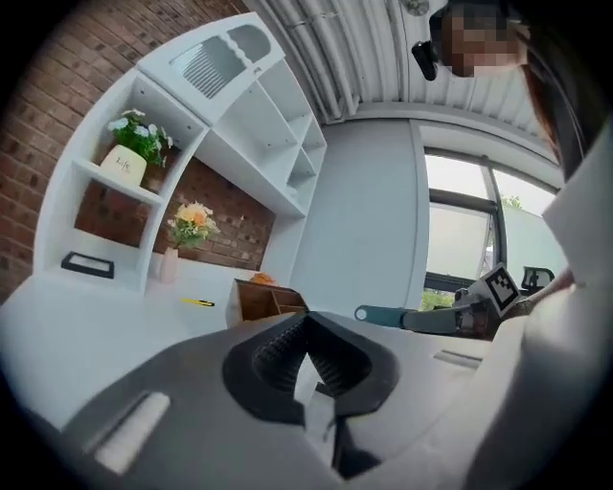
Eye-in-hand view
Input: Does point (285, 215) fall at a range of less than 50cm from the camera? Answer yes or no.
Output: no
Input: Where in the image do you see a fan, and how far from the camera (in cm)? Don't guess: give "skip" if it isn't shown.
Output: skip
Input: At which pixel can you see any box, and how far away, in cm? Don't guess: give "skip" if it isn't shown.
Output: (267, 300), 37.6cm
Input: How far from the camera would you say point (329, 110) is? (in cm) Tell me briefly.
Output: Close to 121.9cm.
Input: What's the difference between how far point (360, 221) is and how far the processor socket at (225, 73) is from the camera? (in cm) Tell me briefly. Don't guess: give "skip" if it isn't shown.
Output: skip
